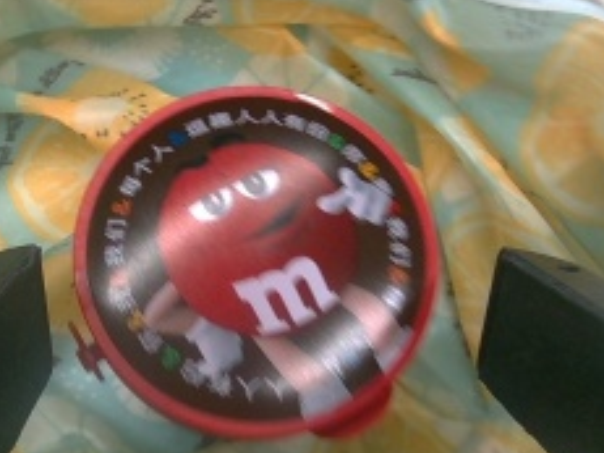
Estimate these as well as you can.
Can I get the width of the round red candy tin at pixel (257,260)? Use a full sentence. The round red candy tin at pixel (257,260) measures 5.7 centimetres across.
